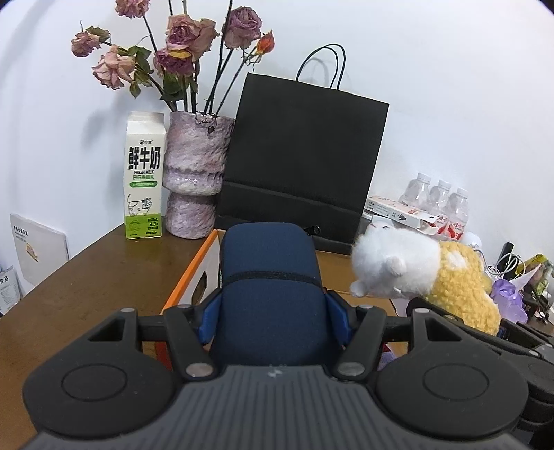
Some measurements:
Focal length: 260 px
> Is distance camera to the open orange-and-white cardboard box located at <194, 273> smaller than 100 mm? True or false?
false
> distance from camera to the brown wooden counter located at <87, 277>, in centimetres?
about 30.4 cm
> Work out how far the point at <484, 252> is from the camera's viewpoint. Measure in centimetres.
about 56.8 cm
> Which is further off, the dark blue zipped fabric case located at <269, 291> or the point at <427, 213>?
the point at <427, 213>
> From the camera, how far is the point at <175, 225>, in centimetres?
about 47.9 cm
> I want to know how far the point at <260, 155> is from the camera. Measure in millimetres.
about 429 mm
